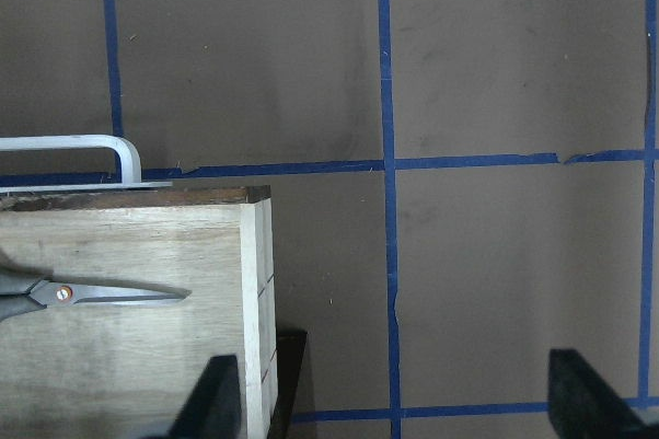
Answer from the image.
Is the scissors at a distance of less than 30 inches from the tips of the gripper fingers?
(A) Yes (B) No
(A) Yes
